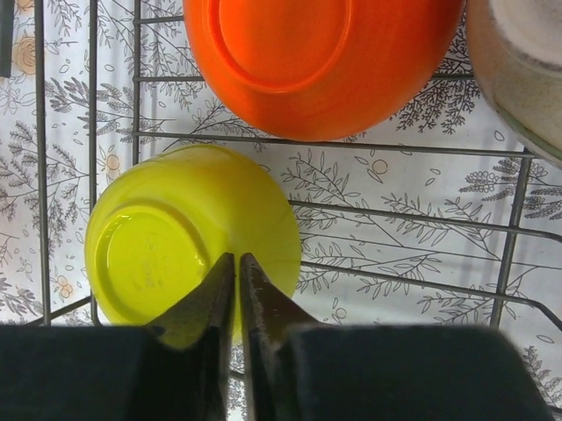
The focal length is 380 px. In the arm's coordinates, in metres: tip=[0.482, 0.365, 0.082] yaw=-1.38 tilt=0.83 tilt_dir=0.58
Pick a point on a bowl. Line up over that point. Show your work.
Bowl: pixel (313, 66)
Going straight down, the gripper lands at: (288, 231)
Gap right in the picture ≈ 0.032 m
Gap up in the picture ≈ 0.068 m
Picture right, in the arm's axes = (cos(yaw), sin(yaw)) = (cos(-1.38), sin(-1.38)) = (0.190, -0.982)
Picture up, in the arm's axes = (-sin(yaw), cos(yaw)) = (0.982, 0.190)
Move = gap right · picture right + gap up · picture up = 0.032 · (0.190, -0.982) + 0.068 · (0.982, 0.190) = (0.073, -0.019) m
Target = tip + move = (0.482, 0.365) + (0.073, -0.019) = (0.555, 0.346) m
Distance to move = √(0.073² + (-0.019)²) = 0.075 m
Lined up to begin with (within 0.02 m)? 0.075 ≥ 0.02, so no
